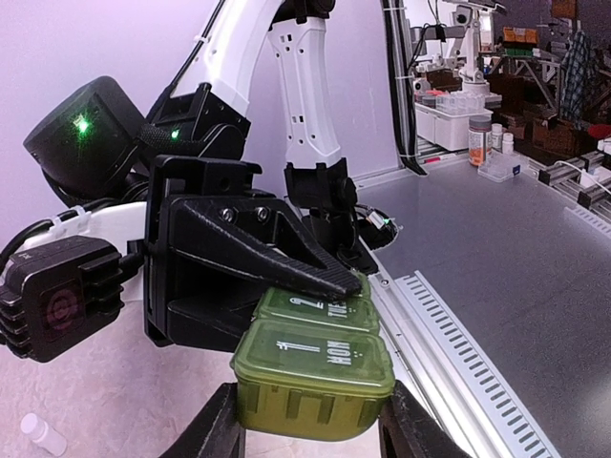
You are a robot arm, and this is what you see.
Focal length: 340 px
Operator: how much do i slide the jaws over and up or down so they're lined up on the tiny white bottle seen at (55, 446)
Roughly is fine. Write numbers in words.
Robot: Left by thirty centimetres, down by twenty-six centimetres.
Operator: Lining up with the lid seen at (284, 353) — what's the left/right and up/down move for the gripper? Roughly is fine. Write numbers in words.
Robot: Left by one centimetre, up by two centimetres.
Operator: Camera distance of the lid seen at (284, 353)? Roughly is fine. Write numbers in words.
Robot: Eight centimetres.
